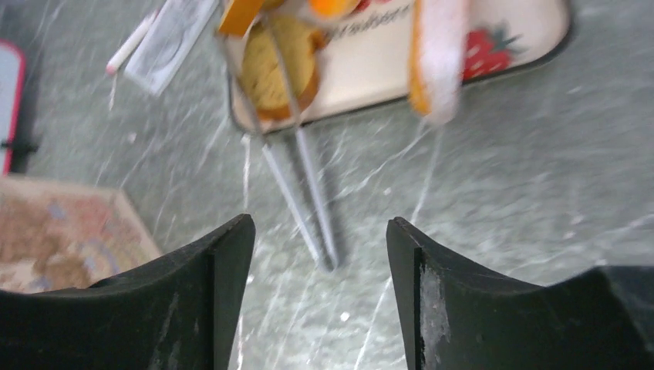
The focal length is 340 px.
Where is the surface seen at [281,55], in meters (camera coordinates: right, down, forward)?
(-0.056, -0.138, 0.362)

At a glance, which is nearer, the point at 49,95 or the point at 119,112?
the point at 119,112

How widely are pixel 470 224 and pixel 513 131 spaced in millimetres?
95

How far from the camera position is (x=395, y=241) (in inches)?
5.21

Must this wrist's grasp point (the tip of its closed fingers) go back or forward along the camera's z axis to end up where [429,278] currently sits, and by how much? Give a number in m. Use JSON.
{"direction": "back", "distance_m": 0.063}

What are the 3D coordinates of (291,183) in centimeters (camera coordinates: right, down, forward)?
(-4.5, 0.0, 37.0)

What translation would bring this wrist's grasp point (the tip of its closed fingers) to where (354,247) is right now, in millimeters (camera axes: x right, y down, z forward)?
(27, 46, 189)

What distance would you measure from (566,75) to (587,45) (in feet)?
0.11

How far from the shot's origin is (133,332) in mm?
62

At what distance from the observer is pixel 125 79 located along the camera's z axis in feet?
1.54

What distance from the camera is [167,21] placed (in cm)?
45.7

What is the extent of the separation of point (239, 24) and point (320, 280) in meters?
0.28

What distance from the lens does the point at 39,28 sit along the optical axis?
547 mm

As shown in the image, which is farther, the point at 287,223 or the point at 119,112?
the point at 119,112

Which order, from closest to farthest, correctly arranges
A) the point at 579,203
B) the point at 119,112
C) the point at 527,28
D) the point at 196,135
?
the point at 579,203, the point at 527,28, the point at 196,135, the point at 119,112

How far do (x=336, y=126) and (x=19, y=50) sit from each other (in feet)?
1.91

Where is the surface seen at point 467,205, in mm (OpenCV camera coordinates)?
(126, 21, 312)

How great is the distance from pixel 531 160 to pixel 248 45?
31.9 cm

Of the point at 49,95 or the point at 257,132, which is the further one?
the point at 49,95

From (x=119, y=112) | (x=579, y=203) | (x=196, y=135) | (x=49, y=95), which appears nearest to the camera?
(x=579, y=203)

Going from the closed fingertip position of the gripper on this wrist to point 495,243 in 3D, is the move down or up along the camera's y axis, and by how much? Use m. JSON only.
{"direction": "down", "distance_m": 0.036}

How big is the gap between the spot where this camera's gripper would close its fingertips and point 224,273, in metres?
0.05

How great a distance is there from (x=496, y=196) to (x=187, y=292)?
0.29 meters

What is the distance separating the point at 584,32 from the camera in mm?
304

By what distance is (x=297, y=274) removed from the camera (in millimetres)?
352

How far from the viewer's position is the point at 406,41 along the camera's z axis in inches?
13.78

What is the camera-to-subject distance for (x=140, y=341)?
0.07 metres
